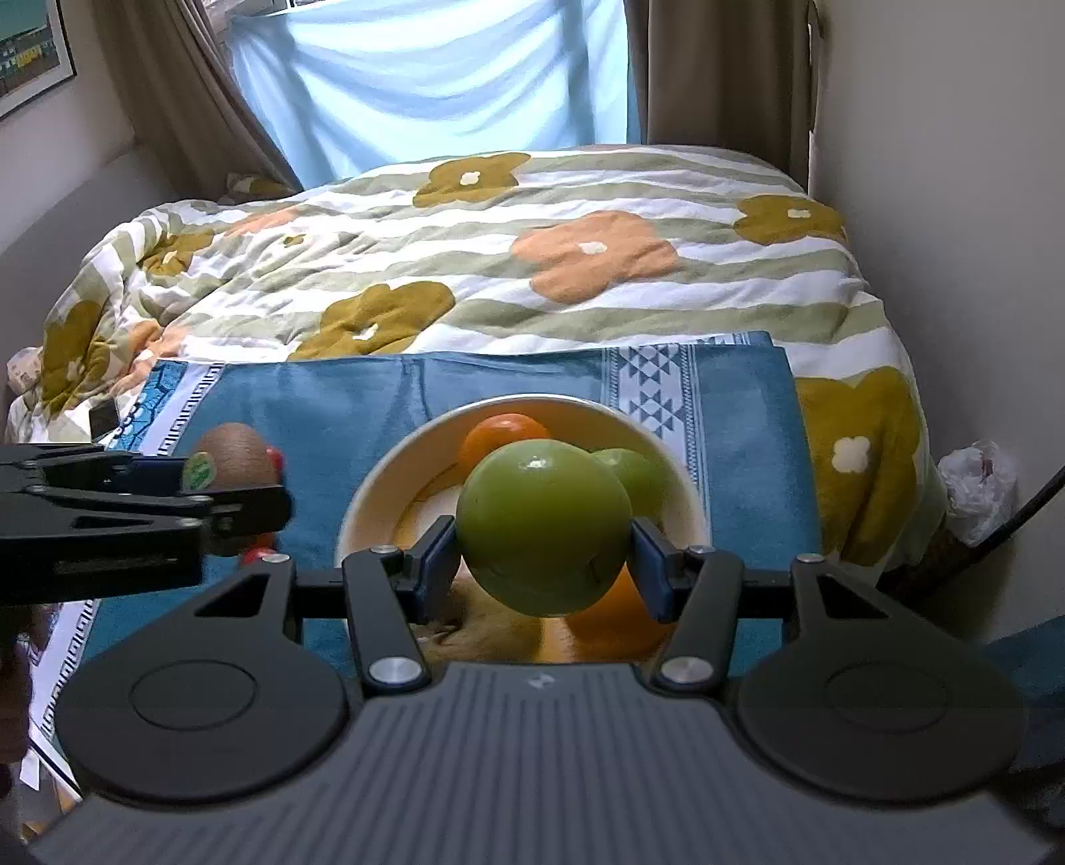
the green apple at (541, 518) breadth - 5 centimetres
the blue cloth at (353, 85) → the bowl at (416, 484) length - 157 centimetres
